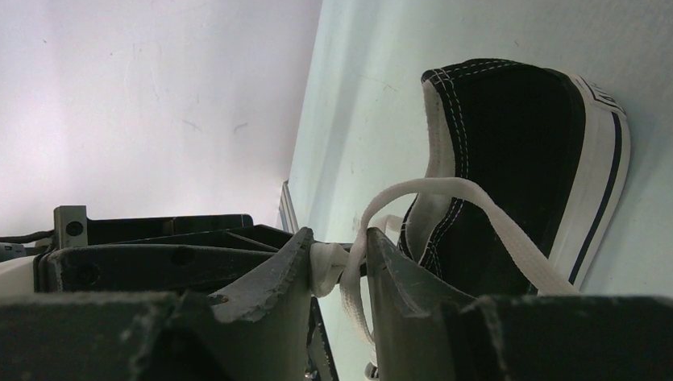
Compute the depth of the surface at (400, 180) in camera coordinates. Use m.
~0.294 meters.
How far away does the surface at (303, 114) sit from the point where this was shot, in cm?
~69.1 centimeters.
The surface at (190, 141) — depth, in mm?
~723 millimeters.
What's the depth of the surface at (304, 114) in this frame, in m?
~0.681 meters.
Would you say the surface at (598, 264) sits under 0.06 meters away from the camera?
No.
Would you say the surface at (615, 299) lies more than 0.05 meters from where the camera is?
No.
